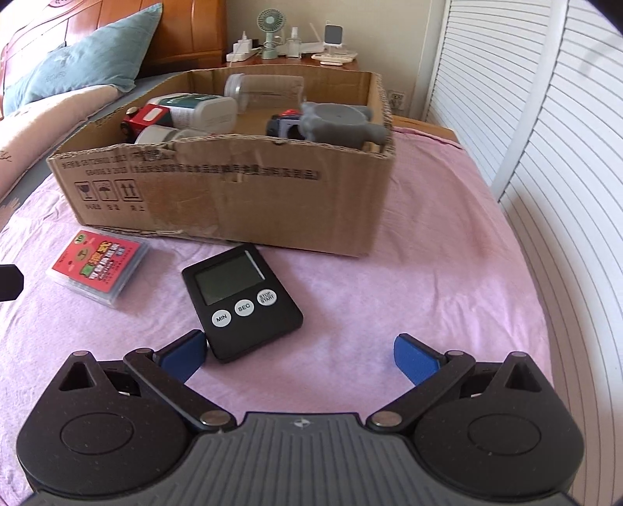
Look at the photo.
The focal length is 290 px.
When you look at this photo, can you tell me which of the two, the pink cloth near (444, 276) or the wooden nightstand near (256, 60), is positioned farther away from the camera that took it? the wooden nightstand
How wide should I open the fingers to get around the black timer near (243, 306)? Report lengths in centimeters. roughly 5.0 centimetres
